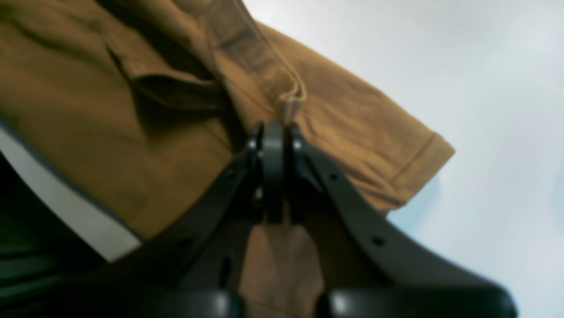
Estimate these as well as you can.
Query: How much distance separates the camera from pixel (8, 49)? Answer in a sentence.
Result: Measured from the camera, pixel (8, 49) is 16.2cm away.
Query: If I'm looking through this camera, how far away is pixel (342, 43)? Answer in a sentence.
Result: The distance between the lens and pixel (342, 43) is 21.8cm.
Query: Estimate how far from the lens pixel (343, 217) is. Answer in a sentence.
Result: The range from the camera to pixel (343, 217) is 6.5cm.
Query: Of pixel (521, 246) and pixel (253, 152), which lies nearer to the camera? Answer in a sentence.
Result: Of pixel (521, 246) and pixel (253, 152), the shallower in depth is pixel (253, 152).
